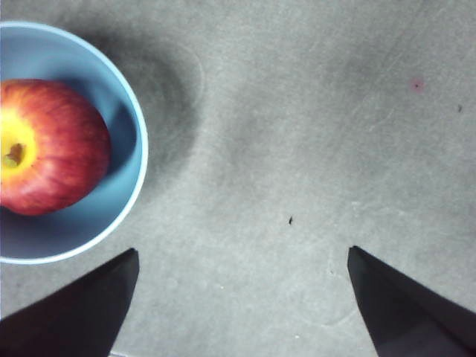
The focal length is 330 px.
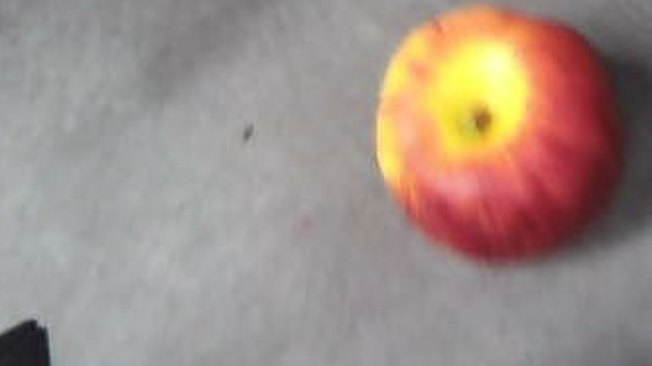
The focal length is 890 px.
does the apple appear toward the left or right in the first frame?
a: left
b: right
a
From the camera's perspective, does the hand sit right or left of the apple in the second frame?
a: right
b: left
b
